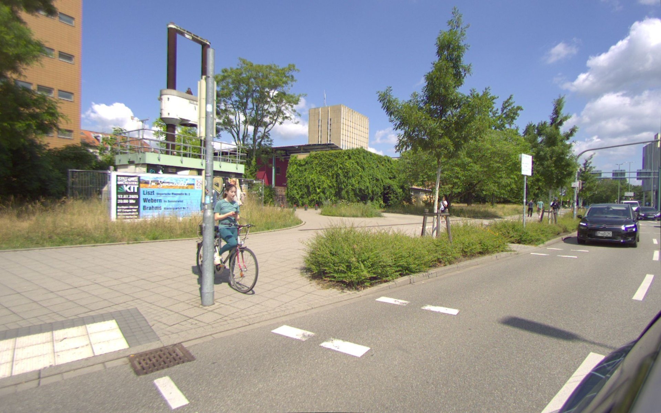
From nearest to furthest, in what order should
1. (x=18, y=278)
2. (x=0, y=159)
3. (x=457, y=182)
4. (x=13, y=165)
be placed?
(x=18, y=278) < (x=0, y=159) < (x=13, y=165) < (x=457, y=182)

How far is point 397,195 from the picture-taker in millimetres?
35864

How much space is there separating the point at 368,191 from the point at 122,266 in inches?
1092

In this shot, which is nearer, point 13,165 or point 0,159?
point 0,159

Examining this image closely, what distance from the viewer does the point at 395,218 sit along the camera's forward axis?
72.8ft

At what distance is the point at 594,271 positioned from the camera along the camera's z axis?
299 inches

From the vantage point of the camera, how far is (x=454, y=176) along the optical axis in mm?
28000

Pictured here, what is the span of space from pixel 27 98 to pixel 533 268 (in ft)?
50.1

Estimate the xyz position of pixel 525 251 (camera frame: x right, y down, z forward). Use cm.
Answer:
(632, 149, 1084)

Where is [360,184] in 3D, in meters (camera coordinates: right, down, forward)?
(3.28, -1.62, 32.66)

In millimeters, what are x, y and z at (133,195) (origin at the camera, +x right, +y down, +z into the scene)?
(-6686, -242, 11851)

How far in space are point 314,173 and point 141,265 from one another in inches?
1147

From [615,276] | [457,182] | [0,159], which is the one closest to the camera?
[615,276]

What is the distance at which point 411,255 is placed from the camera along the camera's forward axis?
6.93 meters

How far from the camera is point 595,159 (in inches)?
1325

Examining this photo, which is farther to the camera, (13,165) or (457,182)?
(457,182)

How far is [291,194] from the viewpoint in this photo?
36278mm

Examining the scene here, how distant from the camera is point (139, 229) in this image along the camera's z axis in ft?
33.2

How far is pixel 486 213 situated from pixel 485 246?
2309cm

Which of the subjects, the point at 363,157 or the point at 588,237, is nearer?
the point at 588,237

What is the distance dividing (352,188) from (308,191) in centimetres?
535

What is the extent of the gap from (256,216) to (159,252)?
248 inches

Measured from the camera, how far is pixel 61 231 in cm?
904
